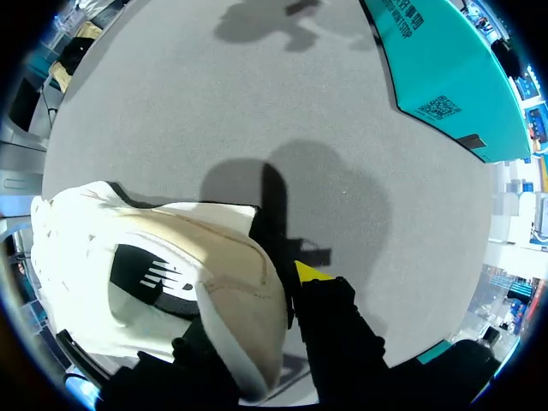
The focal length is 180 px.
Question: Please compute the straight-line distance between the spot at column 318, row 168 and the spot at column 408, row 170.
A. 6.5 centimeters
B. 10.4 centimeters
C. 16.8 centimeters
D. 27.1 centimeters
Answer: B

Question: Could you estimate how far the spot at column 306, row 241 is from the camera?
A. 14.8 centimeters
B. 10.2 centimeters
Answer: A

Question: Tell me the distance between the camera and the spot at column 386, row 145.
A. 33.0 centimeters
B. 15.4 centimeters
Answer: B

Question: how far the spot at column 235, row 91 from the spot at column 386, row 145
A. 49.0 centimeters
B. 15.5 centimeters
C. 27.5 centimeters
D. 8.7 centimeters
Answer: B

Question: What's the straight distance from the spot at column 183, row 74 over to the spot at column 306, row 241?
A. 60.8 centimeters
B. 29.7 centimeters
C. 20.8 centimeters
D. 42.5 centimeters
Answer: C

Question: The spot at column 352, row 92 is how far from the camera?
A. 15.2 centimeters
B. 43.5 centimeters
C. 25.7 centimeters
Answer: A

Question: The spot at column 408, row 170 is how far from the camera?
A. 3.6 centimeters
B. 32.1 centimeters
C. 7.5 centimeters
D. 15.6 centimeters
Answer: D

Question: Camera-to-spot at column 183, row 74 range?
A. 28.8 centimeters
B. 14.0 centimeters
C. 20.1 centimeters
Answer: B

